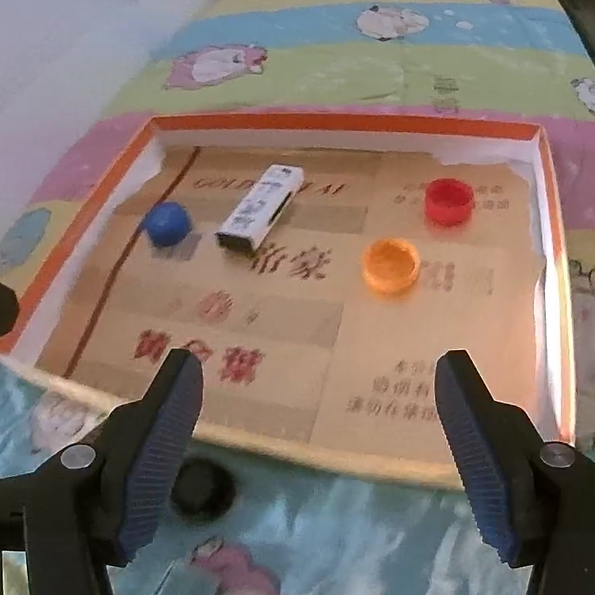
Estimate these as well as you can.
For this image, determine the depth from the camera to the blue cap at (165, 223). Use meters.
0.296 meters
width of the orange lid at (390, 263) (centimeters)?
3.1 centimeters
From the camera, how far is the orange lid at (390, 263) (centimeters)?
26.0 centimeters
